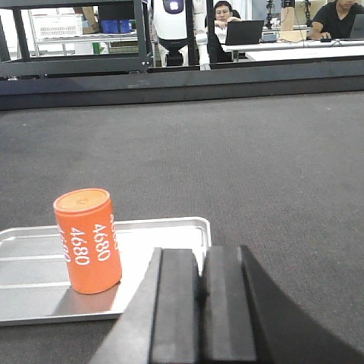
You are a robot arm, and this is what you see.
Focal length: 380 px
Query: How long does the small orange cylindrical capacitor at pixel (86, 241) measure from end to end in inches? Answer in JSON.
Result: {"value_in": 3.5}
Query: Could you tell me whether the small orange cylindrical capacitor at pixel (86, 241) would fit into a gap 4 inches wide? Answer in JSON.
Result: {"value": true}
